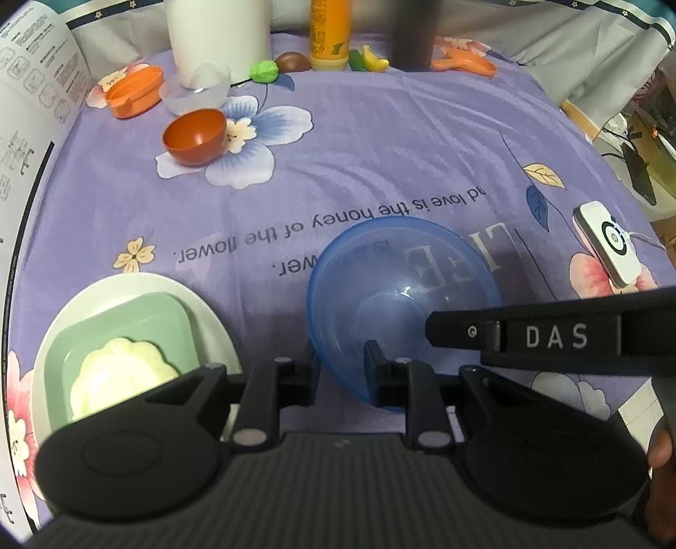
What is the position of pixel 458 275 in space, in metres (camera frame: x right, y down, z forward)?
(0.065, 0.003, 0.165)

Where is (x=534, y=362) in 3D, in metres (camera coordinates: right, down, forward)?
(0.063, 0.030, 0.084)

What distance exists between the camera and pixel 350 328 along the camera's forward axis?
0.545ft

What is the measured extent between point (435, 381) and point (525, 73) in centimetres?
66.9

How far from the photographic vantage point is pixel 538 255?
24.2 centimetres

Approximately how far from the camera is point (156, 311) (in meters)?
0.183

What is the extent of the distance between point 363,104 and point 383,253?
0.253 metres

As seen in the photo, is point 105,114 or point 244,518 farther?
point 105,114

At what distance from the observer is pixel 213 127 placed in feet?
0.881

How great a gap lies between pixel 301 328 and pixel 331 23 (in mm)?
366

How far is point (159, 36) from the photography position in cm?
35.7

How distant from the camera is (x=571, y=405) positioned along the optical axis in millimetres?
174

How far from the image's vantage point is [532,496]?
37 mm

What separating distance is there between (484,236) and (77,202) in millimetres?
408

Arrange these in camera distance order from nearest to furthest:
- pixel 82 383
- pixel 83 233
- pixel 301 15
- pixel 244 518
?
pixel 244 518, pixel 82 383, pixel 83 233, pixel 301 15

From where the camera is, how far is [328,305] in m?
0.156

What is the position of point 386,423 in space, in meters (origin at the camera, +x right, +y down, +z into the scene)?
(0.027, 0.093, 0.172)

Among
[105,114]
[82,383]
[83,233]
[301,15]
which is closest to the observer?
[82,383]

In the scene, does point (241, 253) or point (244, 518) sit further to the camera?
point (241, 253)

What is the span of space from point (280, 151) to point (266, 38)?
22.1 centimetres

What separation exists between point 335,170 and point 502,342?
22.0cm

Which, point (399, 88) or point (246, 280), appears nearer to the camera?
point (246, 280)

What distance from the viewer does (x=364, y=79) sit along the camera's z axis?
366 millimetres
